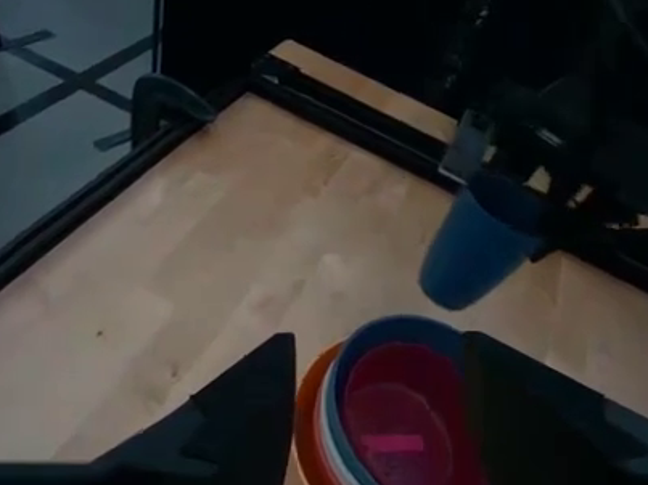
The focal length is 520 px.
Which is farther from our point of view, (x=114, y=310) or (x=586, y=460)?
(x=114, y=310)

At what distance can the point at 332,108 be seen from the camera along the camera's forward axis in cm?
74.5

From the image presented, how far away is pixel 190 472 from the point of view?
50mm

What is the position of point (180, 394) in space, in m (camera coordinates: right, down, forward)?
(-0.117, 0.124, 0.420)

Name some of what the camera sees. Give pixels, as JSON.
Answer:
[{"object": "dark-blue cup", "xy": [476, 246]}]

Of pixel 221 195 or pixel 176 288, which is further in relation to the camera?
pixel 221 195

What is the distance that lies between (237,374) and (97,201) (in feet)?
1.608

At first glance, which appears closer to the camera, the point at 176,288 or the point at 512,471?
the point at 512,471

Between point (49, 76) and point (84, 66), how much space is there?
0.502ft

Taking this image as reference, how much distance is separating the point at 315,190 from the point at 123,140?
1415 millimetres

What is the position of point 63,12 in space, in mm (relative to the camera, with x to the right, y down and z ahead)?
(-1137, -1005, 2301)

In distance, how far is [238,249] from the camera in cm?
54.1

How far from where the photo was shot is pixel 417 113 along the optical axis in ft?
2.709

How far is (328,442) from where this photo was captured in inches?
13.16

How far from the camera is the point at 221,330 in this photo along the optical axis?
0.471 meters

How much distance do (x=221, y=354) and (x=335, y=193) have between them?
269 millimetres

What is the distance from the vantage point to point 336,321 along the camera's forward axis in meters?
0.515

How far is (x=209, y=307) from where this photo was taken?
1.592 ft
